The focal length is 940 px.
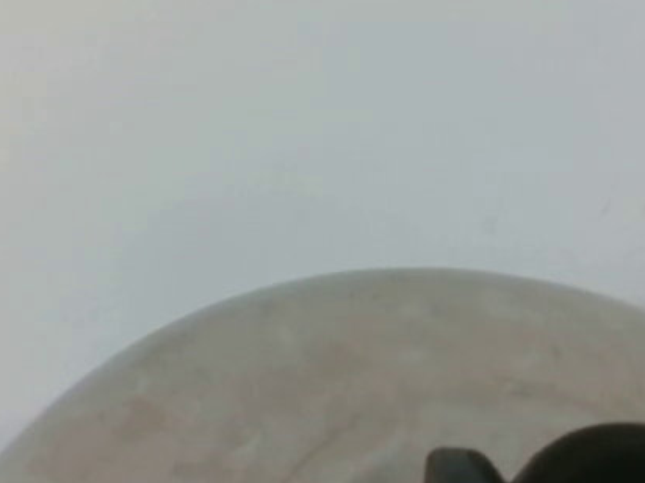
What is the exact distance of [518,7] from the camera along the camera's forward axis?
0.374 meters

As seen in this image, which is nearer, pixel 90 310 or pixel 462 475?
pixel 462 475

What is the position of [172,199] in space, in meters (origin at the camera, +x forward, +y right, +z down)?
(0.400, -0.064, -0.018)

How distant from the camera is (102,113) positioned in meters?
0.375

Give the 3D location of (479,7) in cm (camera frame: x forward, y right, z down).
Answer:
(37.2, 6.0, -9.0)

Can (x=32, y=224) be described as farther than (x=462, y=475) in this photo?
Yes

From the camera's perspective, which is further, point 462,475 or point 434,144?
point 434,144

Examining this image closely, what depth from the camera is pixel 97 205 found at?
1.303 feet

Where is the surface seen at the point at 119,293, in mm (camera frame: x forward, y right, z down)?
(423, -92, 23)

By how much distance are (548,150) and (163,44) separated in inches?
6.62

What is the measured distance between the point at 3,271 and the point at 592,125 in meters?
0.260

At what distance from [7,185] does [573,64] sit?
23.5cm

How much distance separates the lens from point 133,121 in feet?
1.242

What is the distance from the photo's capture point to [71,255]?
16.10 inches

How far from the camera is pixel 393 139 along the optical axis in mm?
398

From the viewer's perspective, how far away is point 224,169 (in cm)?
39.6

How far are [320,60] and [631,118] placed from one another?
5.32 inches

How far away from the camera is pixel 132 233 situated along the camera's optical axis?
40.7 centimetres

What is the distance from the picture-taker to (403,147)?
0.401 meters

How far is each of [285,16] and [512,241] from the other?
5.95 inches

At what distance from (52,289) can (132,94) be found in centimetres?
10.2
